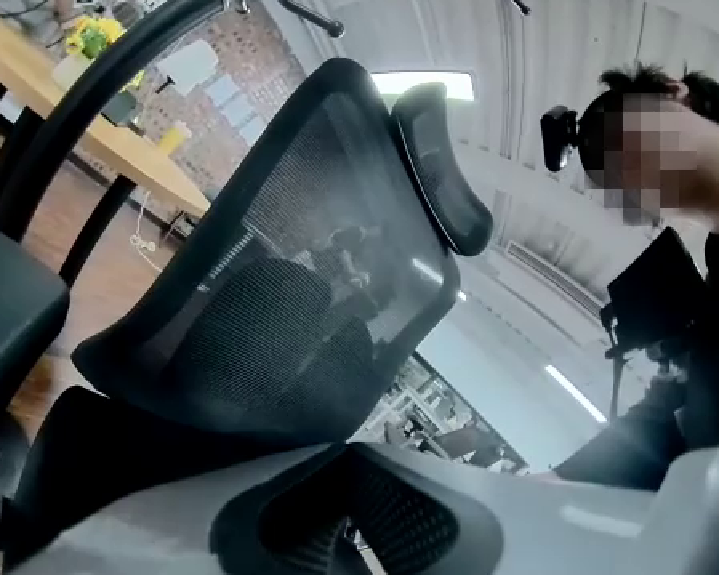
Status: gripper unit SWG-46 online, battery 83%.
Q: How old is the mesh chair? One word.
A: Unknown
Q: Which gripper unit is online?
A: Unit SWG-46
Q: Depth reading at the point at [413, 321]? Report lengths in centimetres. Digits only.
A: 45.2
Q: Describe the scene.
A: A tilted view of an indoor workspace shows a black mesh office chair with a headrest in the middle. A person in dark clothing with a device on their head stands at the right, and a wooden table with yellow flowers is at the upper left. A brick wall and a pale ceiling with lights are in the background.
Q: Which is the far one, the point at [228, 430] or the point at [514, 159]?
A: point at [514, 159]
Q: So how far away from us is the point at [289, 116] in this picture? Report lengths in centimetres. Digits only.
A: 22.7
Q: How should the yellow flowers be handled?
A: Hold them gently by the pot or stems so the petals aren't crushed.
